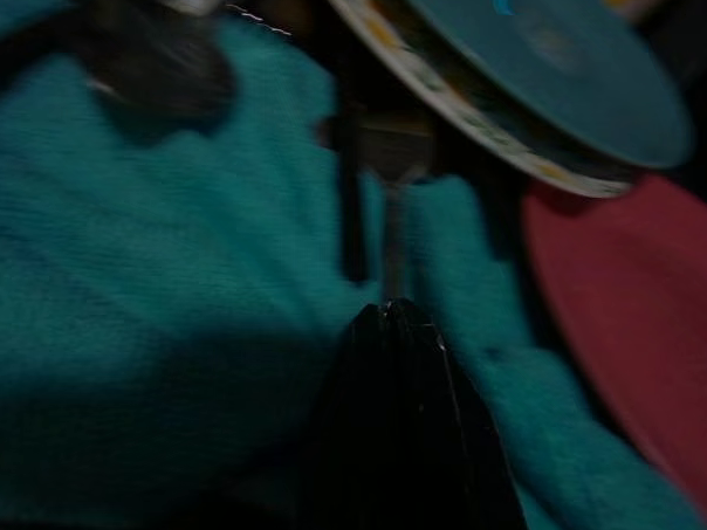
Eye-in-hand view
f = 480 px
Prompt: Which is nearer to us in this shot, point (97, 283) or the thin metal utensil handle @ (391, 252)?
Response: point (97, 283)

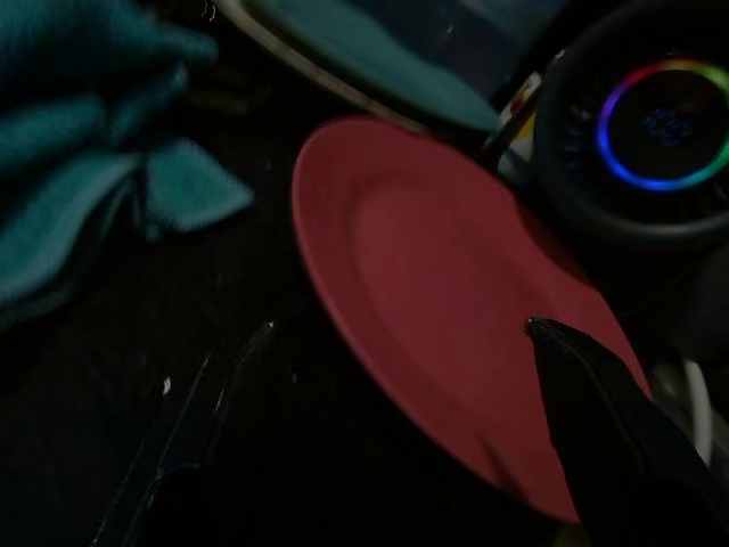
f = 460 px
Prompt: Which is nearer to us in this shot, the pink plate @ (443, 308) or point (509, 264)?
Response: the pink plate @ (443, 308)

